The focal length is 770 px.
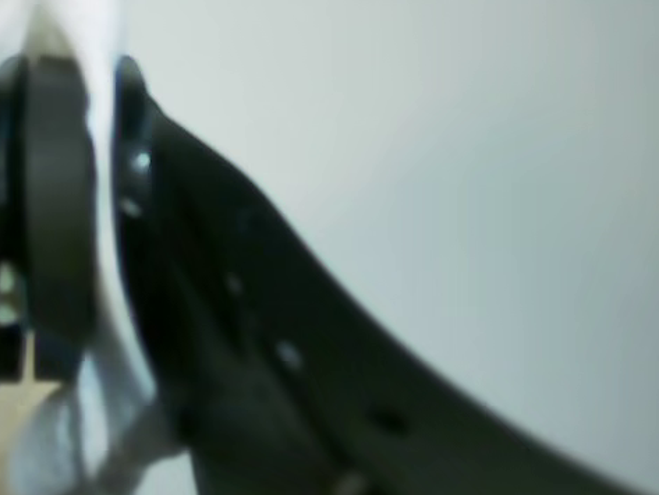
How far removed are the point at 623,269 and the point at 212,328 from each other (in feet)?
0.927

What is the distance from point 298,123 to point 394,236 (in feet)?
0.174

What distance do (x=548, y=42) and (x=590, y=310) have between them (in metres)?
0.107

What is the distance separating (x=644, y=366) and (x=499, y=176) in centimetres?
8.8

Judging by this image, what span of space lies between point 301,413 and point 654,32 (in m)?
0.348

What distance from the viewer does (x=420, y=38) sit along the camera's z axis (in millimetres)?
309

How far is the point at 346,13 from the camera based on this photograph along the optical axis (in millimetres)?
296

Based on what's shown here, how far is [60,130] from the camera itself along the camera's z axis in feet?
0.298

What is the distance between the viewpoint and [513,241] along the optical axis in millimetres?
314

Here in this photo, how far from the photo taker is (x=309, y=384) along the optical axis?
0.065 m

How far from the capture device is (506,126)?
32.0 cm

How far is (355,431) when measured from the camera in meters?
0.061

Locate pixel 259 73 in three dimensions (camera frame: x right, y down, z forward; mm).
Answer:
(-25, -63, 277)

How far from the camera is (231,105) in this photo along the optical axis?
0.270m

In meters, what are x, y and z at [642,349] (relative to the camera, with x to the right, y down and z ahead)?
(0.112, 0.036, 0.332)

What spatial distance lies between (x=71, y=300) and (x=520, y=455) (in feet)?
0.179

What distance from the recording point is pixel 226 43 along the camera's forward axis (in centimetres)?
27.2

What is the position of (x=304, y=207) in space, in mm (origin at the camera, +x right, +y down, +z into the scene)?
(-10, -14, 276)
